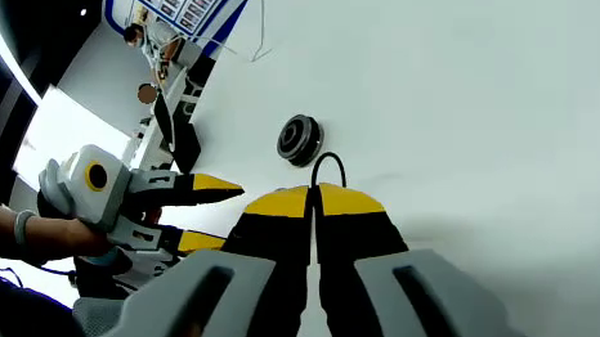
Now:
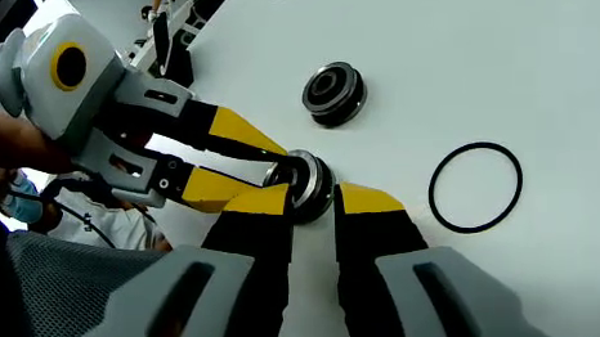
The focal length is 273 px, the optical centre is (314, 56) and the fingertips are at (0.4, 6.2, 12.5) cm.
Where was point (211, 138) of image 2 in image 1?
[198, 193]
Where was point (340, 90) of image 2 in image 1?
[300, 137]
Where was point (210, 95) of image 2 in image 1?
[216, 160]
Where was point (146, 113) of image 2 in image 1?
[153, 193]
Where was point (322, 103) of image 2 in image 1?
[290, 150]
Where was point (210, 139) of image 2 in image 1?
[197, 195]
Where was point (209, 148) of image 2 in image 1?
[199, 202]
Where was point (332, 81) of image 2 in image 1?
[294, 131]
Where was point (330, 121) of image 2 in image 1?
[300, 161]
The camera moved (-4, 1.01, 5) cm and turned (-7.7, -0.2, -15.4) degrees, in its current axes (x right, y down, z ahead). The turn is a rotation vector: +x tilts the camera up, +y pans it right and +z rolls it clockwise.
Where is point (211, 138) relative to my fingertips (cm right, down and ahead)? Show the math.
Same point in image 1: (198, 193)
Lens distortion: too large to triangulate
Depth: about 14.3 cm
Right of the camera: about -5.8 cm
Down from the camera: about 4.7 cm
Offset = (right, down, depth) - fingertips = (-5.8, 4.7, 14.3) - (0.4, 6.2, 12.5) = (-6.2, -1.5, 1.8) cm
Between the fingers? no
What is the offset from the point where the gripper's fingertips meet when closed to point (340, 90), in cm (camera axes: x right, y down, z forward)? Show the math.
Same point in image 1: (300, 137)
Lens distortion: small
Without the rotation = (300, 137) rotated by (7.7, 0.2, 15.4) degrees = (286, 93)
Parallax in x = 286 - 340 = -54 px
Pixels from centre = 286 - 314 = -28 px
Depth = (focal length * move right - pixels from centre * move ahead) / parallax = (273 * (-4) - (-28) * 5) / (-54) = (-1092 - (-140)) / (-54) = -952 / (-54) = 17.6 cm
Right of the camera = (x - centre x) * depth / focal length = (340 - 314) * 17.6 / 273 = 1.7 cm
Down from the camera = (y - centre y) * depth / focal length = (90 - 56) * 17.6 / 273 = 2.2 cm
Offset = (right, down, depth) - fingertips = (1.7, 2.2, 17.6) - (0.4, 6.2, 12.5) = (1.3, -4.0, 5.1) cm
Between the fingers? no
